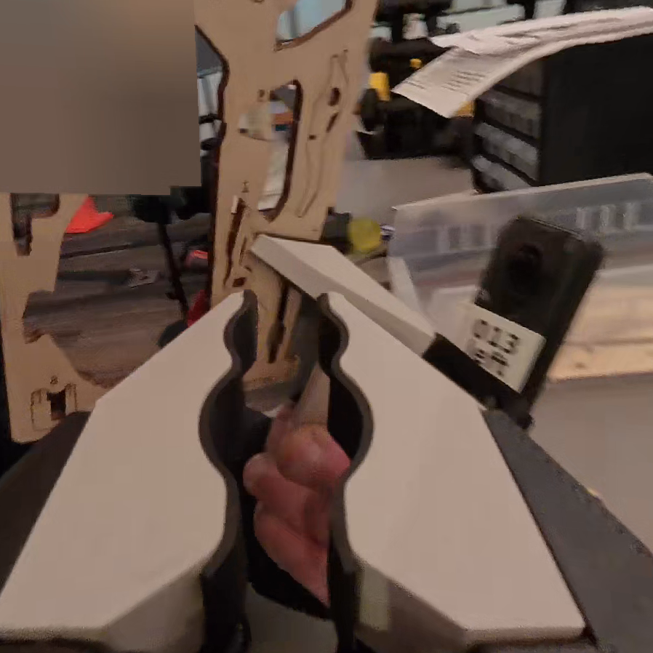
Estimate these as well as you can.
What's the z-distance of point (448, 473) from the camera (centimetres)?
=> about 8.3 centimetres
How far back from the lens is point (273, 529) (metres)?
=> about 0.220 metres
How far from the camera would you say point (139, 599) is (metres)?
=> about 0.062 metres
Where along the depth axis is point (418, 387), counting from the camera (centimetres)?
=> about 10.1 centimetres
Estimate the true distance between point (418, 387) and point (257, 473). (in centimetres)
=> about 13.6 centimetres
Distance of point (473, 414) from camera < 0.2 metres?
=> yes
